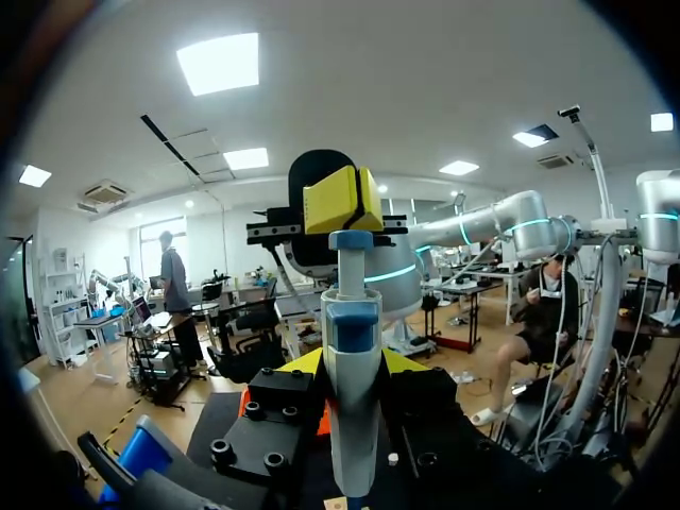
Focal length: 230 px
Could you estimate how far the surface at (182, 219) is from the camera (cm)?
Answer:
It's 425.2 centimeters away.
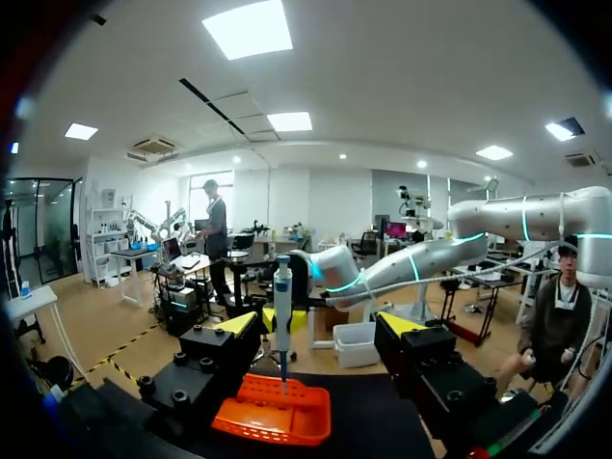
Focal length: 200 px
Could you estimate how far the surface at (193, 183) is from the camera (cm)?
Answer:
It's 536.8 centimeters away.
